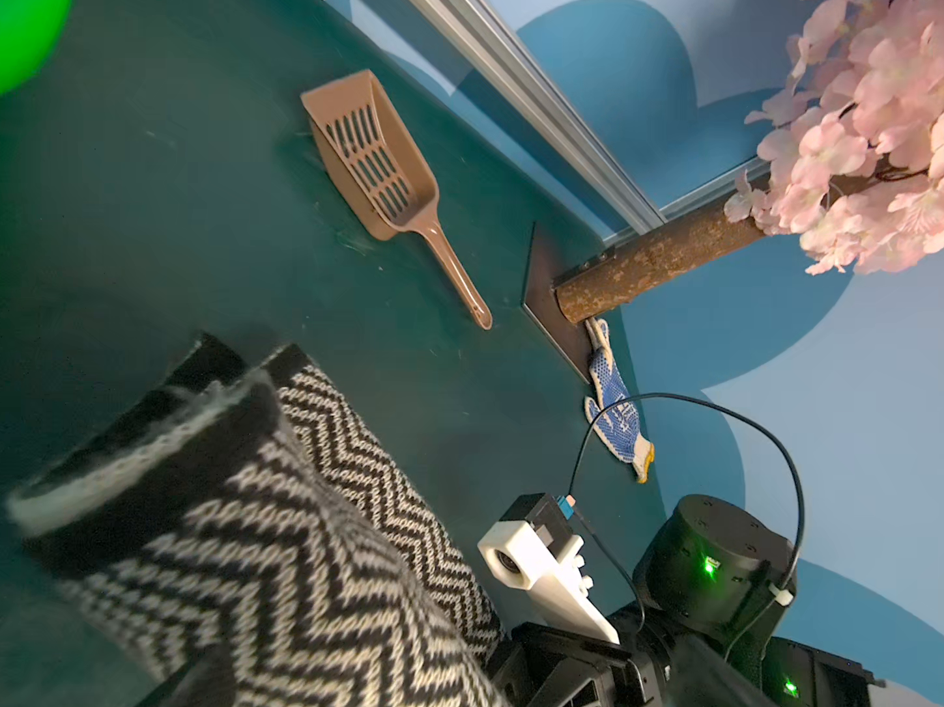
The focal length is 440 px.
Would nudging the pink blossom tree a little to the left in the camera's view make the gap between the pink blossom tree and the gripper smaller or larger?
Answer:
smaller
If the gripper slid straight sideways into the pink blossom tree, which side of the pink blossom tree, as the camera sees it, would not take the hit, right or left?
Answer:
right
